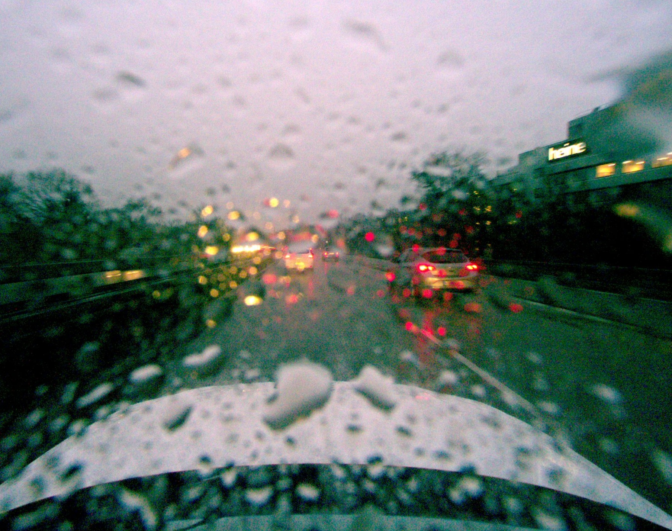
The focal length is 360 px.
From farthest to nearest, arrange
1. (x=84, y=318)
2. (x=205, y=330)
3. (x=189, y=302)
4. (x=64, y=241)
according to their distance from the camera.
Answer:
(x=64, y=241) → (x=189, y=302) → (x=205, y=330) → (x=84, y=318)

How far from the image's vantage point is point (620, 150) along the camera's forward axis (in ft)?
175

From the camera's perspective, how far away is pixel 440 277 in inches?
372

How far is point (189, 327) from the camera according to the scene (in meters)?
6.89

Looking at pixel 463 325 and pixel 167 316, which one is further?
pixel 463 325

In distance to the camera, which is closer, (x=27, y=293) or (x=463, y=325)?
(x=27, y=293)

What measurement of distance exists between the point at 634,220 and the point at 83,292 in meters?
41.0

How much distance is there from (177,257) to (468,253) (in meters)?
7.02

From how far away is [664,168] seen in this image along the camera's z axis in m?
48.3

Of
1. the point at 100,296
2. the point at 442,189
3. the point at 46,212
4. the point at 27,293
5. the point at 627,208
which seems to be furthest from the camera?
the point at 46,212

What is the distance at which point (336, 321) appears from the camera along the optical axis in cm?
733

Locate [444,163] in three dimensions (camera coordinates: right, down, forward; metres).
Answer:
(8.15, -7.82, 28.35)

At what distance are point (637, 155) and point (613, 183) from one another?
419cm

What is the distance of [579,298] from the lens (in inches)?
417

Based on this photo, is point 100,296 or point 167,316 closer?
point 100,296

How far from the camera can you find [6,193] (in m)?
44.6

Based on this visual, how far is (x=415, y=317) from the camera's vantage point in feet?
30.6

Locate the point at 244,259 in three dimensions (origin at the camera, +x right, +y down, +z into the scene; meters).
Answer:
(-5.55, -0.34, 21.12)

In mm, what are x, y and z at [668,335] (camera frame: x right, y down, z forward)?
(5207, 1075, 6394)

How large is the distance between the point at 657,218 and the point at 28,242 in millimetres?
59847

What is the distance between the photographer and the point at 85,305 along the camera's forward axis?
176 inches

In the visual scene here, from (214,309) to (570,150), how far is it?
68.2 m

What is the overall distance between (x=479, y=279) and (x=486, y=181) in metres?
22.5
